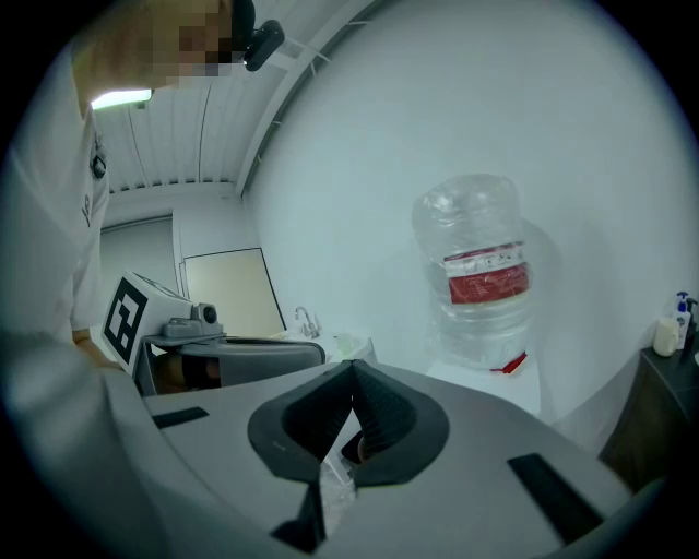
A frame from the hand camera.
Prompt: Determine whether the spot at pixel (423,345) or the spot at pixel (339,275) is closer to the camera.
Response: spot at pixel (423,345)

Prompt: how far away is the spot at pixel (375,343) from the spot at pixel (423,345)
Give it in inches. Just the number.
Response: 10.5

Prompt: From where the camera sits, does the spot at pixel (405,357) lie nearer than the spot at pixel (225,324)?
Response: yes

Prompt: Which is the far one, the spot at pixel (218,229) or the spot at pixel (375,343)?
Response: spot at pixel (218,229)

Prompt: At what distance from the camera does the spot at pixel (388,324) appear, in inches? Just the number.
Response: 29.4

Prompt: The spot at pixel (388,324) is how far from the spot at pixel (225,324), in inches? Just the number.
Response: 59.7

